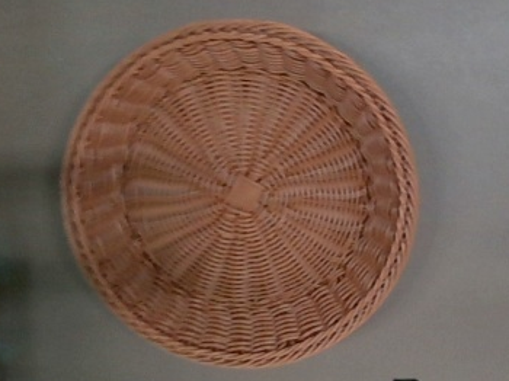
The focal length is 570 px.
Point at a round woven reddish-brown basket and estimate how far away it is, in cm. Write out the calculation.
Position in the image: (240, 175)
Edges: (63, 193), (418, 193)
Span in the image = 418 - 63 = 355 px
True span ≈ 29.1 cm
Distance = focal length · true span / span in the image = 570 · 29.1 / 355 = 46.7 cm
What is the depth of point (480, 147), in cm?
51.5
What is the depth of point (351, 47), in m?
0.496
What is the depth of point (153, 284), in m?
0.511
